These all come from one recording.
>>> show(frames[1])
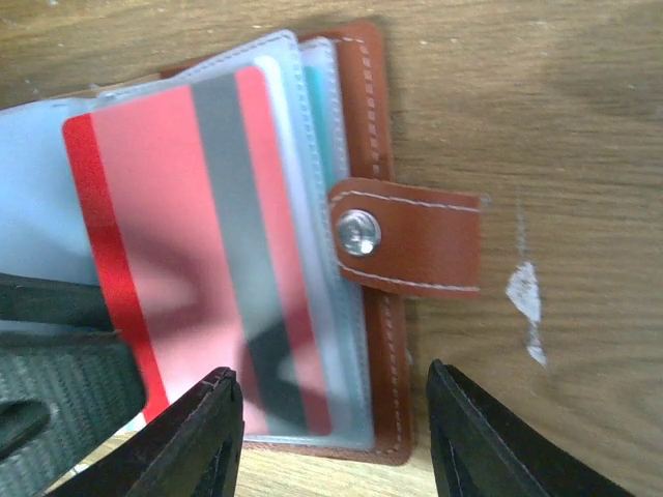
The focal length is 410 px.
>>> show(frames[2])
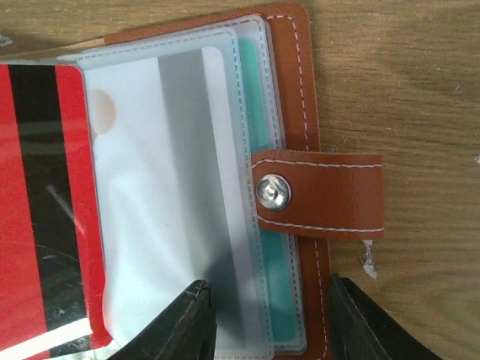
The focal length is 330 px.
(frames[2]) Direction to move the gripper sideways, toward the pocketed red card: left.
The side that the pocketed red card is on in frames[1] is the left.
